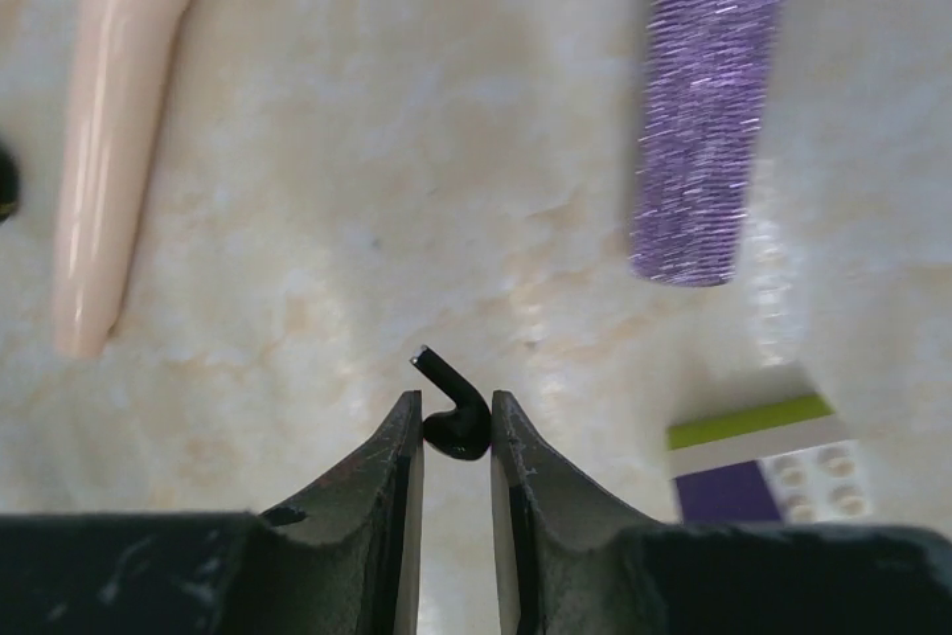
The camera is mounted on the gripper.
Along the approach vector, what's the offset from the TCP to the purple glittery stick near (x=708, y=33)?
Roughly 103 millimetres ahead of the tips.
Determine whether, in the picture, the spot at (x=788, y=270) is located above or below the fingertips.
The spot at (x=788, y=270) appears above the fingertips in the picture.
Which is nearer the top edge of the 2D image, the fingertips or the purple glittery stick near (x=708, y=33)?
The purple glittery stick near (x=708, y=33) is closer to the top edge than the fingertips.
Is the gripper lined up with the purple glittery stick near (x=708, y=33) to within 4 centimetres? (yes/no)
no
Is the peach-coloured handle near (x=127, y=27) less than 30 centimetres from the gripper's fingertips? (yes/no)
yes
